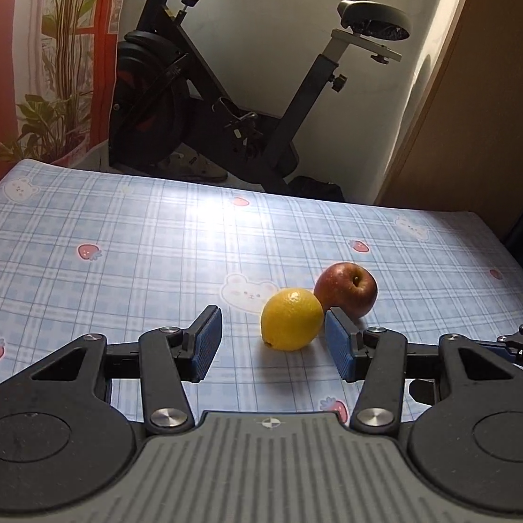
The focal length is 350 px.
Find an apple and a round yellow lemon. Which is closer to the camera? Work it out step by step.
Apple: pixel (348, 286), depth ~ 33.9 cm
Round yellow lemon: pixel (293, 314), depth ~ 30.3 cm
Compare the depths: 30.3 < 33.9
Closer: round yellow lemon
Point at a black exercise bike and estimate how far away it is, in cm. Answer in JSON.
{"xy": [155, 115], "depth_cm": 110.2}
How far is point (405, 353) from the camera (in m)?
0.089
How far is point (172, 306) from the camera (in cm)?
33.6
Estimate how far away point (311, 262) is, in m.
0.435
